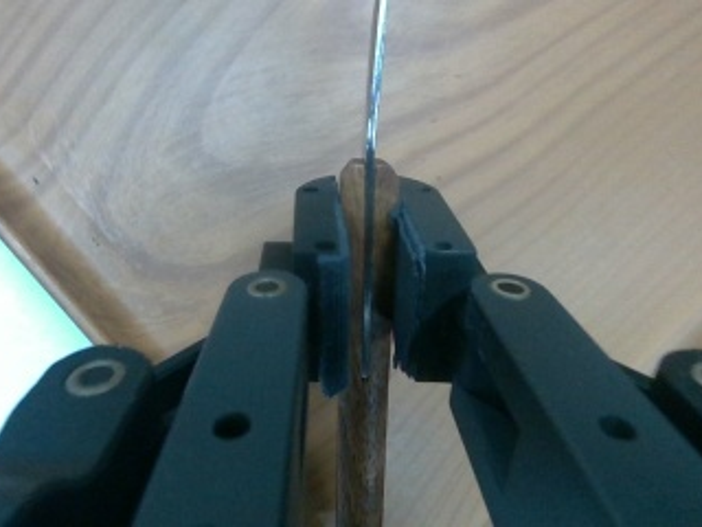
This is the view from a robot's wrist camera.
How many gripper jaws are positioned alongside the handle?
There are two gripper jaws alongside the handle.
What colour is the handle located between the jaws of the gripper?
Brown
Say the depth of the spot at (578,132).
Estimated at 14.9 centimetres.
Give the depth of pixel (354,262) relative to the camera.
Maybe 9.7 centimetres.
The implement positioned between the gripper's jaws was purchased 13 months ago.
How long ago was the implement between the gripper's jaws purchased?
The implement was purchased 13 months ago.
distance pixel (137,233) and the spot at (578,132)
Looks like 13.2 centimetres.
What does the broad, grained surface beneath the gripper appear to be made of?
Wood
